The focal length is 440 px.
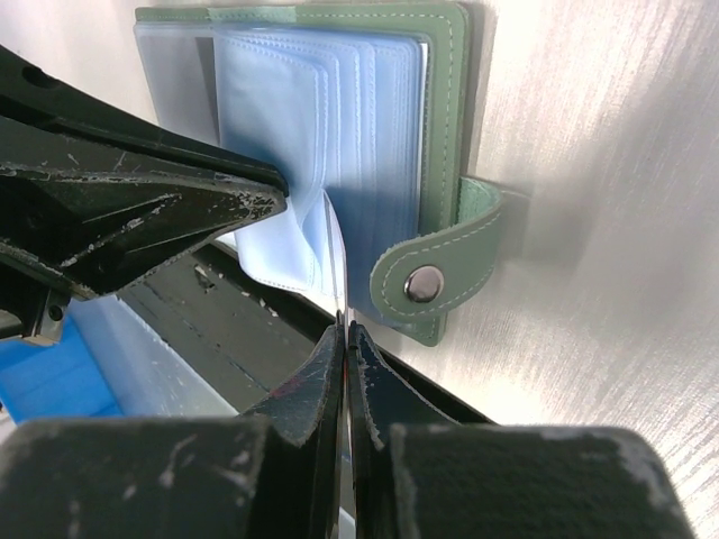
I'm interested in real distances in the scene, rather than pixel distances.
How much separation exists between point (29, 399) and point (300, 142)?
0.627 metres

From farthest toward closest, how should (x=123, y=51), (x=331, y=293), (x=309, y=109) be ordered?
(x=123, y=51), (x=331, y=293), (x=309, y=109)

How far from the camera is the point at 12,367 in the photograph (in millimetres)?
554

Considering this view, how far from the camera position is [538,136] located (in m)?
0.103

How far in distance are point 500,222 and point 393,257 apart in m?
0.031

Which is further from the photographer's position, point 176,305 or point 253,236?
point 176,305

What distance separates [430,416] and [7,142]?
0.421 ft

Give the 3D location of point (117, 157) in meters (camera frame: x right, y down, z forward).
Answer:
(-0.073, -0.035, 0.132)

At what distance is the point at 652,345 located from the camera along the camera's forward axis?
106 mm

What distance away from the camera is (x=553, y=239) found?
0.111 m

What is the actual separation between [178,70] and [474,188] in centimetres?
13.9

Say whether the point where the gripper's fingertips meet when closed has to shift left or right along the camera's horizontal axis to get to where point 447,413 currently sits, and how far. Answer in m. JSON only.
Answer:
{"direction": "right", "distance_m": 0.038}

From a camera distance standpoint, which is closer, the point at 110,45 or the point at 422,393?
the point at 422,393

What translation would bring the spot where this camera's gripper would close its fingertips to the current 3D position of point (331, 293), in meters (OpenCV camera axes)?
(-0.007, -0.012, 0.018)

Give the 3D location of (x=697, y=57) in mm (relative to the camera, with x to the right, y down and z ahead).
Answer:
(61, -39, 79)

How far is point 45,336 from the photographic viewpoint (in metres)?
0.151

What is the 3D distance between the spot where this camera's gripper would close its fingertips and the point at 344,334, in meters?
0.016

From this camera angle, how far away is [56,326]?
156mm

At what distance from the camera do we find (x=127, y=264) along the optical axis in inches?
6.51

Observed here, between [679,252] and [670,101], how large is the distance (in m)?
0.031

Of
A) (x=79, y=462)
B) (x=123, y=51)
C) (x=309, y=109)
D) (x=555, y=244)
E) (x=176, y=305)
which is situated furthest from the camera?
(x=176, y=305)

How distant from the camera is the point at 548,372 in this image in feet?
0.424

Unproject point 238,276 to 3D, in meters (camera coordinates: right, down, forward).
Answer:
(-0.066, 0.002, 0.240)

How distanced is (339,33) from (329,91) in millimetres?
15

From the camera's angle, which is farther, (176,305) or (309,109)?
(176,305)

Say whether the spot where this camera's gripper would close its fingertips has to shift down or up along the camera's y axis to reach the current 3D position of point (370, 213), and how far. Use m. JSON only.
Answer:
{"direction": "up", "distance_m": 0.039}

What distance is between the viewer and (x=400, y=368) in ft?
0.578
